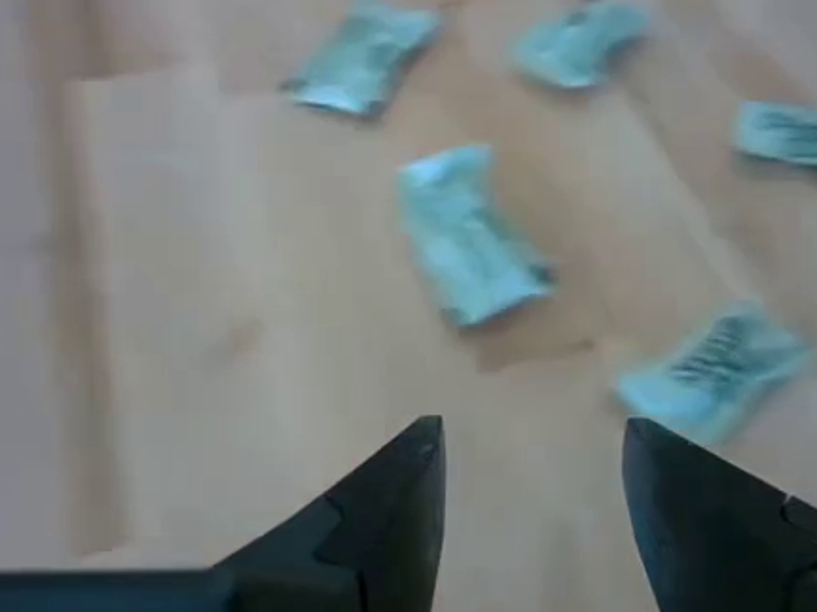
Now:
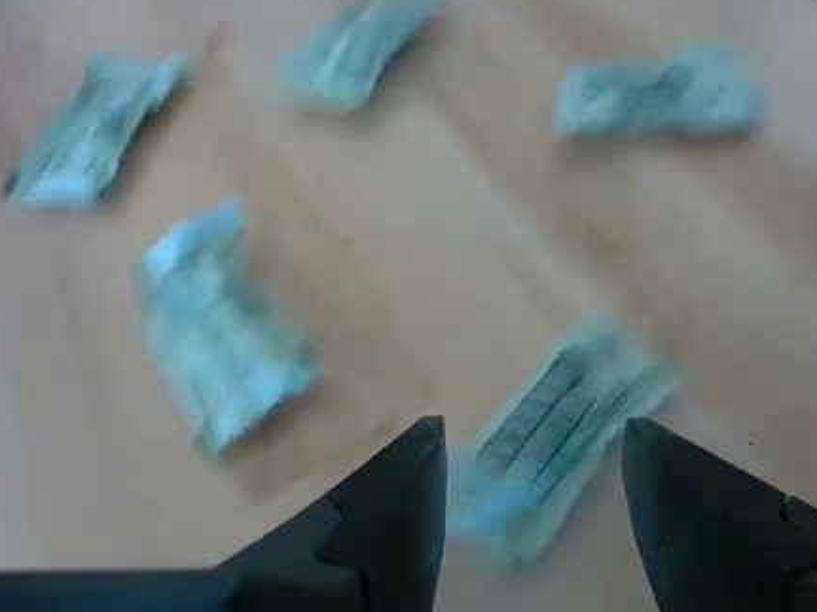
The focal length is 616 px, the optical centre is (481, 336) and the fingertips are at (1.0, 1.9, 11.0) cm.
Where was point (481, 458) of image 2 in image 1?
[666, 375]
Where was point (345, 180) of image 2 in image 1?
[560, 148]
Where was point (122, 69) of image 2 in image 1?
[381, 11]
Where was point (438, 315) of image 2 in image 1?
[631, 269]
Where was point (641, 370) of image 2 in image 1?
[785, 344]
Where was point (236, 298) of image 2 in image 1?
[486, 221]
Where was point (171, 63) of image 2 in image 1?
[424, 17]
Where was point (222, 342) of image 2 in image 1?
[472, 248]
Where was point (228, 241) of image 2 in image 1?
[479, 178]
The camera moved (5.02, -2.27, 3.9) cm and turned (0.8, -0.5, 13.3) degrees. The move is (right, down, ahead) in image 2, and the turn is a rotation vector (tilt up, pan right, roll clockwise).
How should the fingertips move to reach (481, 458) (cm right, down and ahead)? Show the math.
Match in image 1: (666, 375)
Lens distortion: small
Without the rotation = (666, 375) rotated by (-0.8, 0.5, -13.3) degrees = (677, 339)
Disparity in x = 677 − 481 = 196 px
Pixels from centre = 677 − 481 = 196 px
Depth = (focal length × move right − pixels from centre × move ahead) / disparity = (616 × 5.02 − 196 × 3.9) / 196 = (3092.32 − 764.4) / 196 = 2327.92 / 196 = 11.9 cm
Right of the camera = (x − centre x) × depth / focal length = (481 − 481) × 11.9 / 616 = 0.0 cm
Down from the camera = (y − centre y) × depth / focal length = (458 − 336) × 11.9 / 616 = 2.4 cm
Offset = (right, down, depth) − fingertips = (0.0, 2.4, 11.9) − (1.0, 1.9, 11.0) = (-1.0, 0.5, 0.9) cm
Is that point where the fingertips would close? maybe
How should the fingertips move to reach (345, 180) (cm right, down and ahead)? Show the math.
Match in image 1: (560, 148)
Lens distortion: small
Without the rotation = (560, 148) rotated by (-0.8, 0.5, -13.3) degrees = (521, 143)
Disparity in x = 521 − 345 = 176 px
Pixels from centre = 521 − 481 = 40 px
Depth = (focal length × move right − pixels from centre × move ahead) / disparity = (616 × 5.02 − 40 × 3.9) / 176 = (3092.32 − 156) / 176 = 2936.32 / 176 = 16.7 cm
Right of the camera = (x − centre x) × depth / focal length = (345 − 481) × 16.7 / 616 = -3.7 cm
Down from the camera = (y − centre y) × depth / focal length = (180 − 336) × 16.7 / 616 = -4.2 cm
Offset = (right, down, depth) − fingertips = (-3.7, -4.2, 16.7) − (1.0, 1.9, 11.0) = (-4.7, -6.1, 5.7) cm
Is that point where the fingertips would close? no
